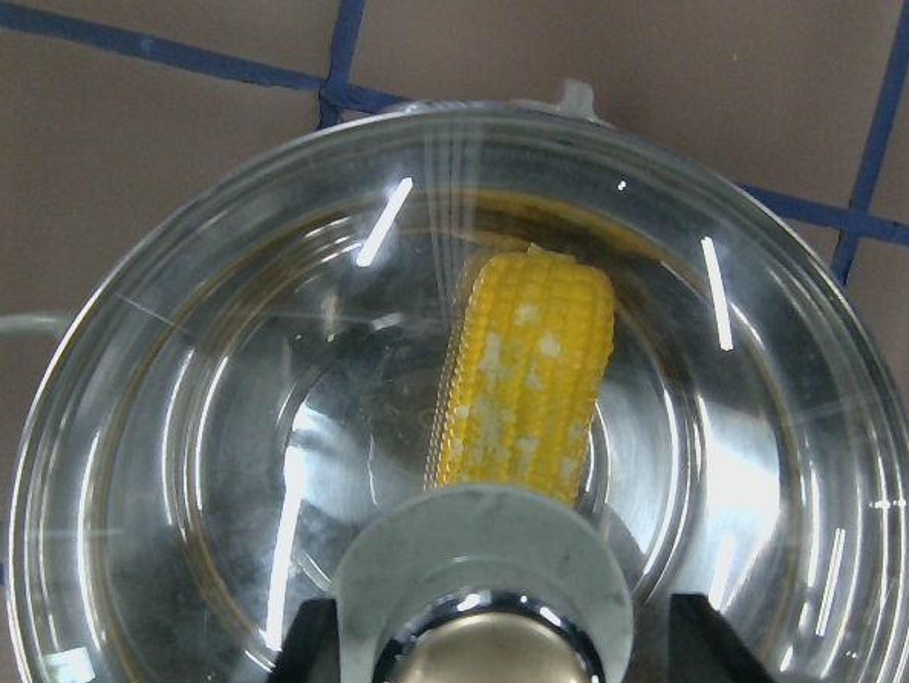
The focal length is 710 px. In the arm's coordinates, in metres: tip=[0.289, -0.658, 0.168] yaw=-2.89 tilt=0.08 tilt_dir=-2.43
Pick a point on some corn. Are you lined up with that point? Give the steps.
Corn: at (534, 343)
Spot straight below the gripper: (500, 623)
Gap right in the picture: about 0.021 m
Gap up in the picture: about 0.060 m
Picture right, in the arm's axes = (cos(yaw), sin(yaw)) = (cos(-2.89), sin(-2.89)) = (-0.969, -0.249)
Picture up, in the arm's axes = (-sin(yaw), cos(yaw)) = (0.249, -0.969)
Move = gap right * picture right + gap up * picture up = 0.021 * (-0.969, -0.249) + 0.060 * (0.249, -0.969) = (-0.005, -0.063) m
New position = tip + move = (0.289, -0.658) + (-0.005, -0.063) = (0.284, -0.721) m
Distance to move = sqrt((-0.005)^2 + (-0.063)^2) = 0.063 m
Lined up (within 0.02 m)? 0.063 >= 0.02, so no
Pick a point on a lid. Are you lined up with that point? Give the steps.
Lid: at (233, 414)
Spot straight below the gripper: (500, 623)
Gap right in the picture: about -0.081 m
Gap up in the picture: about 0.036 m
Picture right, in the arm's axes = (cos(yaw), sin(yaw)) = (cos(-2.89), sin(-2.89)) = (-0.969, -0.249)
Picture up, in the arm's axes = (-sin(yaw), cos(yaw)) = (0.249, -0.969)
Move = gap right * picture right + gap up * picture up = -0.081 * (-0.969, -0.249) + 0.036 * (0.249, -0.969) = (0.087, -0.015) m
New position = tip + move = (0.289, -0.658) + (0.087, -0.015) = (0.376, -0.673) m
Distance to move = sqrt(0.087^2 + (-0.015)^2) = 0.088 m
Lined up (within 0.02 m)? 0.088 >= 0.02, so no
